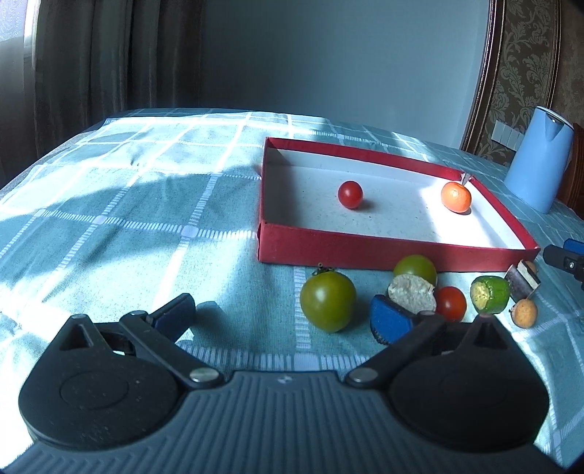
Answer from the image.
- If a torch held at the camera lights two identical objects, which ends up lit more weakly, the red cherry tomato located at [349, 194] or the green chunk?
= the red cherry tomato
- Would the green chunk need a longer hook than the orange located at [455, 197] to pull it in to the camera?
= no
- Is the claim 'the large green tomato located at [327, 301] is nearer the camera than the orange located at [455, 197]' false?
= no
- Want the green chunk farther from the image centre? Push it from which side, right or left?
= left
- Shifting my gaze from the green chunk to the large green tomato located at [327, 301] in this shot, do my eyes move left or right?
= left
- Suppose the gripper picks items starting from the bottom of the frame and working up. Which of the orange located at [455, 197] or the large green tomato located at [327, 301] does it pick first?
= the large green tomato
